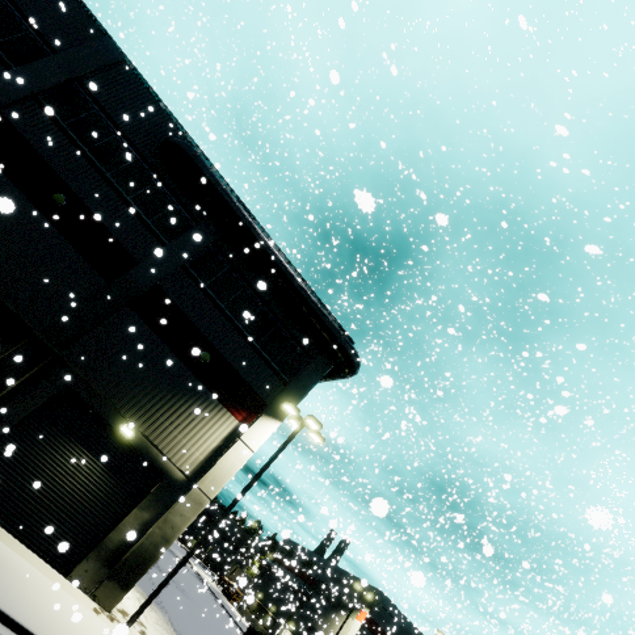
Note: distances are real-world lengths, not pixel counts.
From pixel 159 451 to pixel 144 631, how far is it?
22.8 feet

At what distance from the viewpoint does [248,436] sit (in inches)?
706

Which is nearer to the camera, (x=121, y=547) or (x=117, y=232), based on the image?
(x=121, y=547)

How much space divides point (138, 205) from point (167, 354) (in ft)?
20.9

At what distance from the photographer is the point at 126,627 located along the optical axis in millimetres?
4675

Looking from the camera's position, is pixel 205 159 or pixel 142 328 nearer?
pixel 142 328

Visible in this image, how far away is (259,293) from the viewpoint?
19.9m

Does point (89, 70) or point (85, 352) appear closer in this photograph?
point (85, 352)

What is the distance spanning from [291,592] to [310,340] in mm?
43427

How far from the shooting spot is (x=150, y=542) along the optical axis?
50.2ft

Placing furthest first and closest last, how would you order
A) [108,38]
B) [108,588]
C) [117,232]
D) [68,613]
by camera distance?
[108,38]
[117,232]
[108,588]
[68,613]

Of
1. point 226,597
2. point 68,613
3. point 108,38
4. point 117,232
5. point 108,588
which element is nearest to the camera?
point 68,613

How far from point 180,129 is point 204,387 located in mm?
11521

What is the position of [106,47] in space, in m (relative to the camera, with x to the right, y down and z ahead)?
(-8.68, -11.00, 18.71)

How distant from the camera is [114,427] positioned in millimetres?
15830

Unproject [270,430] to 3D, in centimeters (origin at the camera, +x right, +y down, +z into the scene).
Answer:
(-209, 515, 1848)

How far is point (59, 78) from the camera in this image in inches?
690

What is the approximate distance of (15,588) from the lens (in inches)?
414

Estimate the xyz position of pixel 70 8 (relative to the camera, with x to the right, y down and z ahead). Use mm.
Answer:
(-10003, -12385, 18552)

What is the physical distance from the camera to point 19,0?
695 inches

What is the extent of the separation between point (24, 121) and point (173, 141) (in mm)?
5223

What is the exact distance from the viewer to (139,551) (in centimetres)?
1508

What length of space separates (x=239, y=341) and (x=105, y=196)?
783 cm
